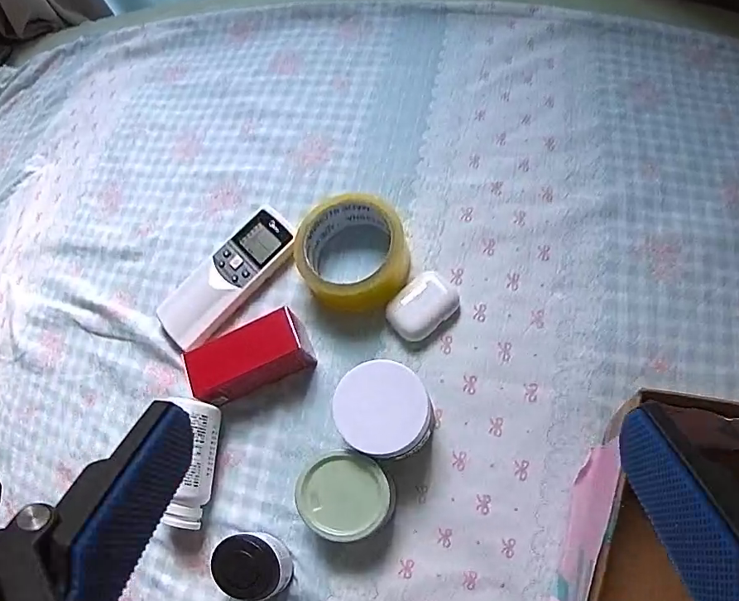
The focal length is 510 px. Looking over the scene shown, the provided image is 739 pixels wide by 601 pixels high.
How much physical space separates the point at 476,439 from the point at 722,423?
185mm

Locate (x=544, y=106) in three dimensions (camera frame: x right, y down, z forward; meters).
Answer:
(0.181, -0.201, 0.480)

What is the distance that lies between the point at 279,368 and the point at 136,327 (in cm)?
17.2

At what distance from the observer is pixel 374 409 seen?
351 mm

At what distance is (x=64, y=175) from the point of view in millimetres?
599

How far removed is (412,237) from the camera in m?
0.46

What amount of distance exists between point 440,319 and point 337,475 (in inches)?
5.90

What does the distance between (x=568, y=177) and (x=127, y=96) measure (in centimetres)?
60.3

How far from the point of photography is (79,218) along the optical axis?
0.56 metres

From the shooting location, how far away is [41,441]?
447 millimetres

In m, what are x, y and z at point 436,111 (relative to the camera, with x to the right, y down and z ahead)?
(0.069, -0.199, 0.506)

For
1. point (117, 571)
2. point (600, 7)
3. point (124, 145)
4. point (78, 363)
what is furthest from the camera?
point (124, 145)

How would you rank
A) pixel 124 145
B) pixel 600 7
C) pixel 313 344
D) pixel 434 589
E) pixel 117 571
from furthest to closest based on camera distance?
pixel 124 145
pixel 600 7
pixel 313 344
pixel 434 589
pixel 117 571

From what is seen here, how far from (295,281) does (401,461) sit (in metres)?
0.19

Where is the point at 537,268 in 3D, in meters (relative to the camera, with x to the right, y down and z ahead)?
(0.143, -0.026, 0.416)

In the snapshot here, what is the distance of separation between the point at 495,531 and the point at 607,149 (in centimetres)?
36.6

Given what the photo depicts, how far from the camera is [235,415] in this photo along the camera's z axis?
1.393 ft

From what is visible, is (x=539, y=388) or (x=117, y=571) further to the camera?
(x=539, y=388)

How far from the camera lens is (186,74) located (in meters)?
0.62

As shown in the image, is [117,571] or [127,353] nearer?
[117,571]

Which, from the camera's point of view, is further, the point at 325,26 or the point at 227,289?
the point at 325,26

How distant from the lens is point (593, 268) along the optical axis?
1.324 feet

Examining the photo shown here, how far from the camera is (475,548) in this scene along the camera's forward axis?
343 mm
